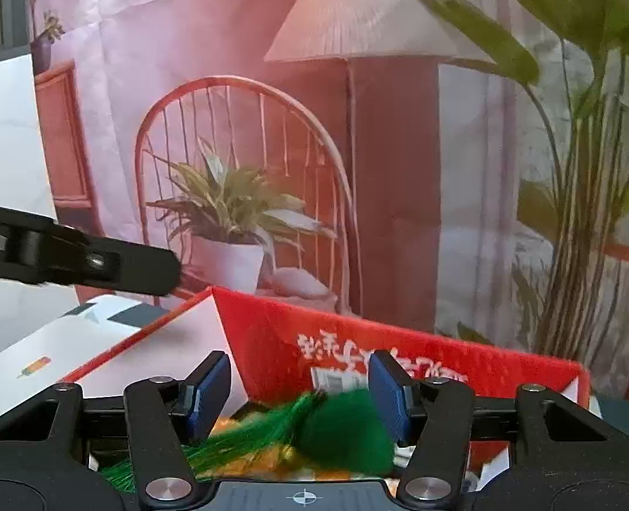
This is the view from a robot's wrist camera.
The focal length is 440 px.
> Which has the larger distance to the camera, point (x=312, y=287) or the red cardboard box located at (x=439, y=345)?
Point (x=312, y=287) is farther.
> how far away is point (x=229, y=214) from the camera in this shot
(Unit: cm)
65.3 centimeters from the camera.
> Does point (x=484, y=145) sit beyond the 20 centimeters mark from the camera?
Yes
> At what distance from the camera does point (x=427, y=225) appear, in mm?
Estimated at 521 millimeters.
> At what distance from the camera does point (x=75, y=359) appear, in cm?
Somewhere near 49.2 centimeters.
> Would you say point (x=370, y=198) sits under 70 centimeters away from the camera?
Yes
